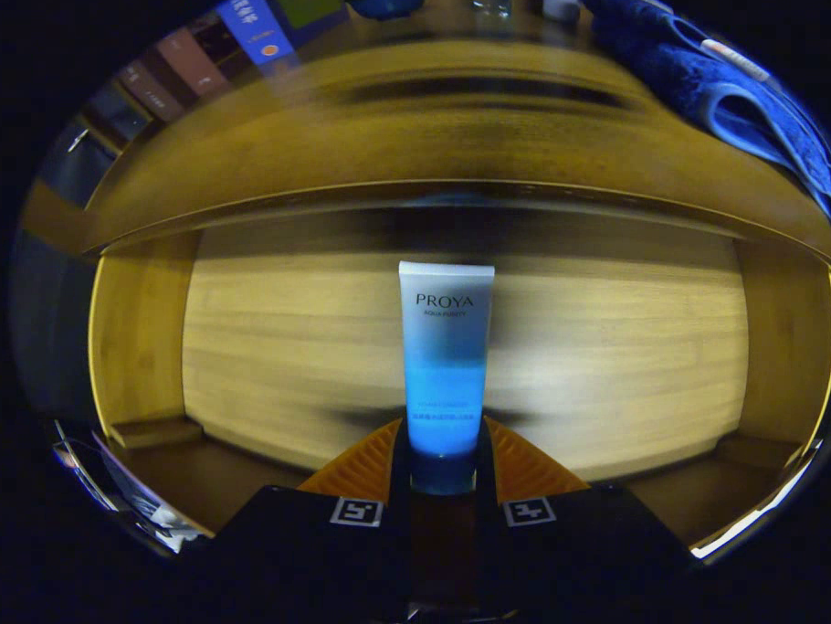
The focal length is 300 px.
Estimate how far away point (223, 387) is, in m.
0.181
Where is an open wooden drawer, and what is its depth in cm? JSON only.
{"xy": [239, 350], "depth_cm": 18.5}
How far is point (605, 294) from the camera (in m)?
0.176
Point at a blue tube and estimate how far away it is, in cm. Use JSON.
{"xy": [445, 368], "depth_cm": 11.2}
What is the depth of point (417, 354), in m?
0.110
